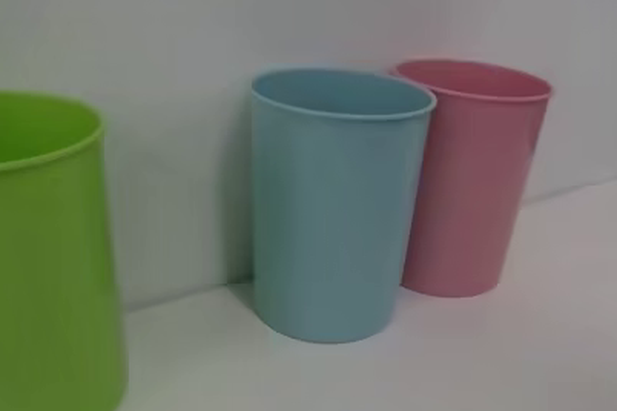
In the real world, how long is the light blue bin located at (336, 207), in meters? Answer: 0.269 m
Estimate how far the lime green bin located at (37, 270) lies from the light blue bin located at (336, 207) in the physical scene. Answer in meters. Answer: 0.236 m
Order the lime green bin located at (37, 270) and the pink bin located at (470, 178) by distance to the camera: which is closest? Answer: the lime green bin
